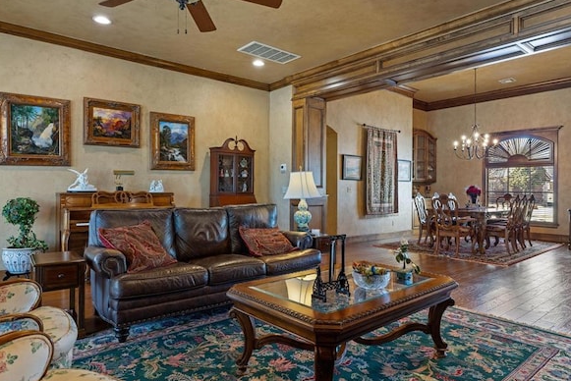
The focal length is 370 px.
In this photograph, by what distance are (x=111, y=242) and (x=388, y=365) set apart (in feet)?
7.73

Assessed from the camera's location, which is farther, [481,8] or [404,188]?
[404,188]

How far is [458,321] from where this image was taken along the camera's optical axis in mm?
3169

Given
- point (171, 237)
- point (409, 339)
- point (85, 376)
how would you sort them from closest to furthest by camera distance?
1. point (85, 376)
2. point (409, 339)
3. point (171, 237)

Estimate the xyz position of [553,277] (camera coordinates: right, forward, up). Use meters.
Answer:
(3.42, 4.72, -1.11)

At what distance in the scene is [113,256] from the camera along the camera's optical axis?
289 cm

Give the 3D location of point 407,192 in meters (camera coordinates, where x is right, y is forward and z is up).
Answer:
(2.96, 9.02, -0.06)

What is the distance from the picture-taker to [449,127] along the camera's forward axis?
32.4 ft

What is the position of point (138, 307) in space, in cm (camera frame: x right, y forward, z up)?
(-112, 285, -89)

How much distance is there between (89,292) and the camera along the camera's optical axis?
13.5ft

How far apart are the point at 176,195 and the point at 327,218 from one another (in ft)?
10.5

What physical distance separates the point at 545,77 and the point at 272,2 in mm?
7265

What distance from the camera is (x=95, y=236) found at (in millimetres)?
3315

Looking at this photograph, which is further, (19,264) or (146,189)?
(146,189)

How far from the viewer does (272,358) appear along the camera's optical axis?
2.47 m

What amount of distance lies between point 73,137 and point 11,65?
109cm

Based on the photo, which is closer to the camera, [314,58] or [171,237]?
[171,237]

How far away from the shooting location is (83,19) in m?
4.50

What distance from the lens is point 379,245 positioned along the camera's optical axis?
7332 mm

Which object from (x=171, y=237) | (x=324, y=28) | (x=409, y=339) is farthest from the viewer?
(x=324, y=28)

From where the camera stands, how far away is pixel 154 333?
9.59 ft

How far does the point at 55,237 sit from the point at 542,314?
222 inches

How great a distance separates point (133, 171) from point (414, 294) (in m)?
4.64
